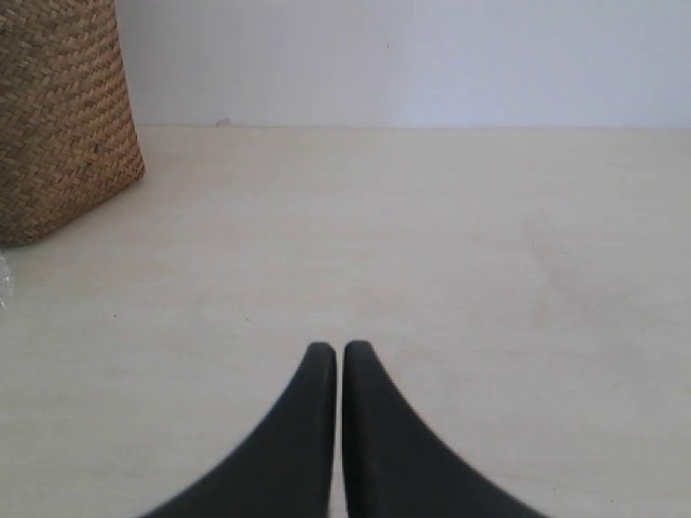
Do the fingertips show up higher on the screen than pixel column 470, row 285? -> no
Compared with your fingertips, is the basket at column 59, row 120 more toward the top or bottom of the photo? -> top
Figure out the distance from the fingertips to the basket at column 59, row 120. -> approx. 0.420 metres
